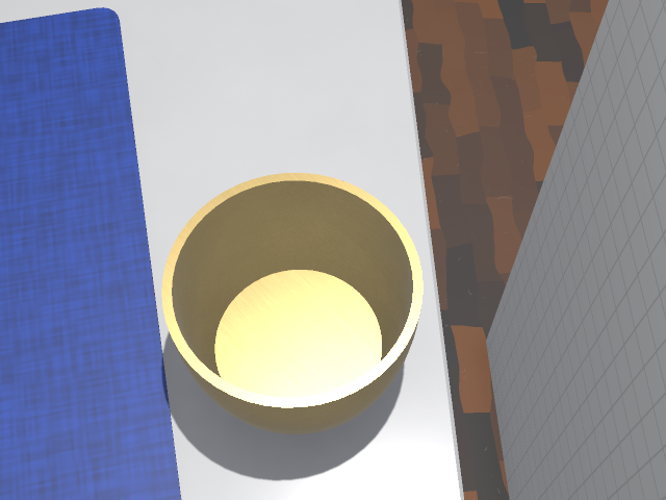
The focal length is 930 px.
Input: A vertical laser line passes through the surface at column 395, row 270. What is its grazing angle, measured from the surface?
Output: 5 degrees
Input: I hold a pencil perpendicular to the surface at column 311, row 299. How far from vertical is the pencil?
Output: 0 degrees
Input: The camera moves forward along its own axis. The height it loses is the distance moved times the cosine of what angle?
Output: 28 degrees
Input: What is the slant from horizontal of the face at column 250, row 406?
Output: 90 degrees
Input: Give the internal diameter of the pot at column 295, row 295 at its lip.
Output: 10.2 cm
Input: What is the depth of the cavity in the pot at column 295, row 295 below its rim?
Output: 6.7 cm
